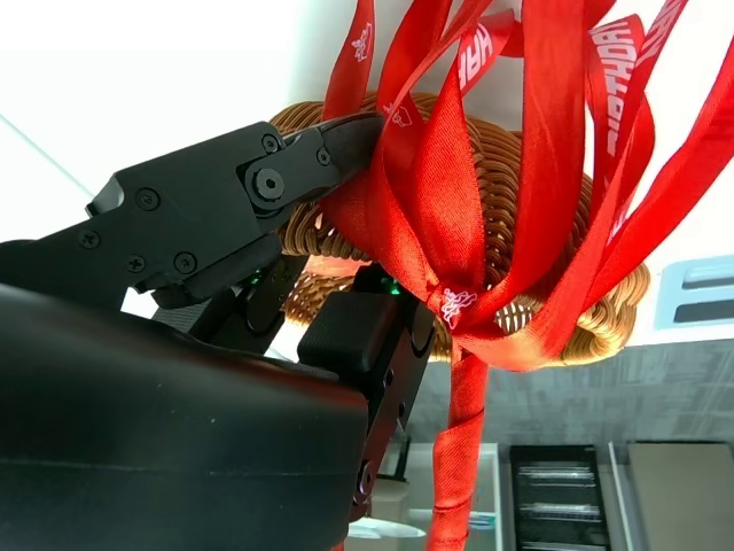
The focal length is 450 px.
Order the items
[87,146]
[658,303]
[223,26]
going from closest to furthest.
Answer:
1. [223,26]
2. [87,146]
3. [658,303]

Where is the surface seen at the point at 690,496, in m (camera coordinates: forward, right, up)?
(1.749, 1.255, -0.853)

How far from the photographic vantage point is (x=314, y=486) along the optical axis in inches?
3.14

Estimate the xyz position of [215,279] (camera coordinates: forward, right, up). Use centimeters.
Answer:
(8.4, -2.9, 0.0)

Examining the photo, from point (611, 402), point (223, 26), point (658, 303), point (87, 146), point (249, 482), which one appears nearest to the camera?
point (249, 482)

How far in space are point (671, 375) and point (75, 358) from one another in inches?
67.64

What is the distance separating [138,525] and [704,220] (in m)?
0.307

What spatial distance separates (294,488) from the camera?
0.076m

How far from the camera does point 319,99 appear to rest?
0.733 feet

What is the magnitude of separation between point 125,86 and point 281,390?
0.221 metres

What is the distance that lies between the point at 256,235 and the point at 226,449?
39 mm

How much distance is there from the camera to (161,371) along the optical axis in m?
0.060

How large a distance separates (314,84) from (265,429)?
0.188m

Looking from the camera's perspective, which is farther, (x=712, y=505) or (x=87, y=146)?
(x=712, y=505)

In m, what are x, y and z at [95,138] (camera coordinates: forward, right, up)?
(0.255, -0.157, 0.080)

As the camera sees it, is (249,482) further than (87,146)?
No

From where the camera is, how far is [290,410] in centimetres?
7.4

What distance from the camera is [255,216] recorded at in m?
0.087

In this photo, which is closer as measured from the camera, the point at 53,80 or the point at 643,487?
the point at 53,80

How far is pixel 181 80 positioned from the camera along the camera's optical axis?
0.726ft

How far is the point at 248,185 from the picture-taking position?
8.7 cm

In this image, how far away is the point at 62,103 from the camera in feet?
0.783

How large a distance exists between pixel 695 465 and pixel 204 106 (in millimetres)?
2266
